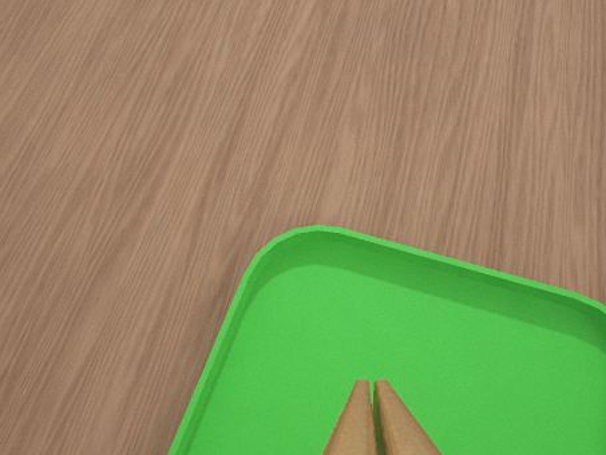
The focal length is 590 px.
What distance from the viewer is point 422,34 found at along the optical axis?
324mm

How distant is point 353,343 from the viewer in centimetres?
24.7

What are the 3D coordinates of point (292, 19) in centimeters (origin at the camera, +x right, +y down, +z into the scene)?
(-0.6, -12.0, 33.7)

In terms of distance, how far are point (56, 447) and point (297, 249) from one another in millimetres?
124

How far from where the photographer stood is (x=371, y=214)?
0.906ft

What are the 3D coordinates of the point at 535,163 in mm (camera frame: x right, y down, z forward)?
(112, -30, 281)

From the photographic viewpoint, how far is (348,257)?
0.264 metres

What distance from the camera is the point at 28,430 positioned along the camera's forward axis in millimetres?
246

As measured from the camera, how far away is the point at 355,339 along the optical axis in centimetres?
24.8

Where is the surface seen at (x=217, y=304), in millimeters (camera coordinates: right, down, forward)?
(-37, 33, 263)

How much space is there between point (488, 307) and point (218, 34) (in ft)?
0.690

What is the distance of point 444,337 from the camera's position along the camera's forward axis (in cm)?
24.5

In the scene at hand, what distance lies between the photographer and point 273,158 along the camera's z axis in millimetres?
295

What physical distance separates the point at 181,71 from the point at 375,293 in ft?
0.544

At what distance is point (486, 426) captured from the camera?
229mm
